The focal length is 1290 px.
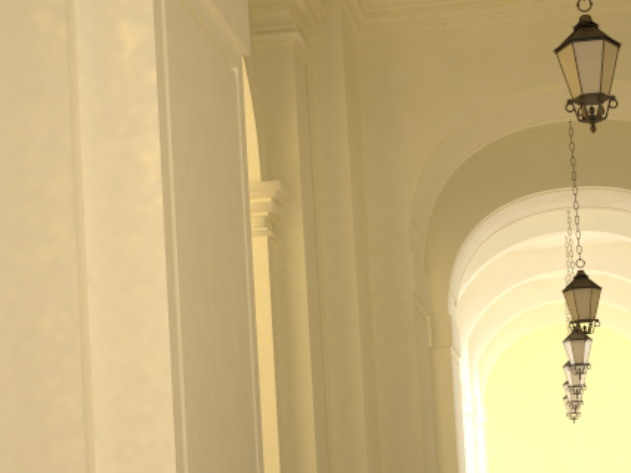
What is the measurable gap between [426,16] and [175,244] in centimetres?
916

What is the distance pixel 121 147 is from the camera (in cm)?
497

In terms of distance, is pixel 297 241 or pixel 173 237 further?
pixel 297 241

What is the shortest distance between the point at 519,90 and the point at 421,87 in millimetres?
1009

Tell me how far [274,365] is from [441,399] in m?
6.68

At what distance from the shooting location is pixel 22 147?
4937mm

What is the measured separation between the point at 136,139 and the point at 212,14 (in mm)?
1187

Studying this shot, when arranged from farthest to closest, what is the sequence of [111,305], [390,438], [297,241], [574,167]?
[574,167] → [390,438] → [297,241] → [111,305]

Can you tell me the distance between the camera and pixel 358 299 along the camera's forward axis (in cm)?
1242

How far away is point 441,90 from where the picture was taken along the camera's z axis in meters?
13.7

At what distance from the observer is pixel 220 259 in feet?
18.6

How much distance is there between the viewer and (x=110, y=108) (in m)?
5.01

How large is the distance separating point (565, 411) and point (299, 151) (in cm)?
2853

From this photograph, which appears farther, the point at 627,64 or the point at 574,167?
the point at 574,167

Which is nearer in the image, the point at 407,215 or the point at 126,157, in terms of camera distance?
the point at 126,157

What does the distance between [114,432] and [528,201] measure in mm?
13998

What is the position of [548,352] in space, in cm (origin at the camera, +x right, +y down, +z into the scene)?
(714, 351, 3923)

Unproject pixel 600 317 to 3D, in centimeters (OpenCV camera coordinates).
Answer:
(752, 208, 3380)

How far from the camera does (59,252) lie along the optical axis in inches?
190

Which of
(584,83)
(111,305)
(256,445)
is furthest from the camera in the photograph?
(584,83)

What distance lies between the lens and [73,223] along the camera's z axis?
484 centimetres

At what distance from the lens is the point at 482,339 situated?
3043 cm

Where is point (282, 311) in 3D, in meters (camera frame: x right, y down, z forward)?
(-0.29, 0.67, 11.69)
